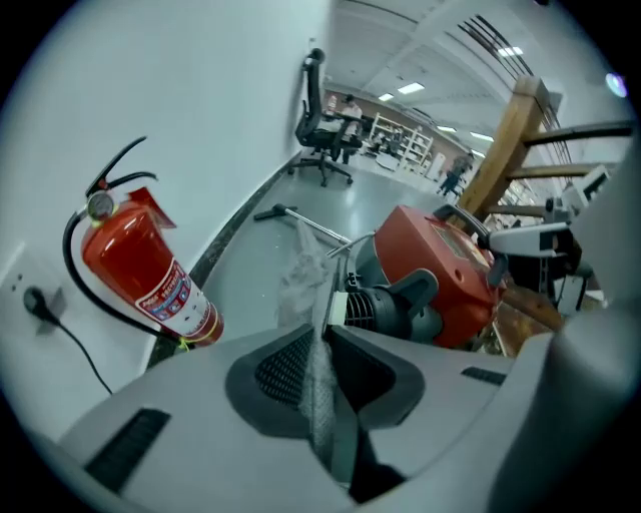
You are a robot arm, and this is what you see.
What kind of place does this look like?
It looks like a large indoor workspace or lab with a smooth, shiny floor and bright ceiling lights.

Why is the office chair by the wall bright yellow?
The office chair isn't yellow; it is black.

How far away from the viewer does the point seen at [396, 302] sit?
0.131 meters

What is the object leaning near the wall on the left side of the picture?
A fire extinguisher

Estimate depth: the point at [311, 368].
0.092 meters

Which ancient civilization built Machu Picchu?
The Inca

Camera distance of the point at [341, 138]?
1.063 meters

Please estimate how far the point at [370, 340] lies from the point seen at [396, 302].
0.072 meters

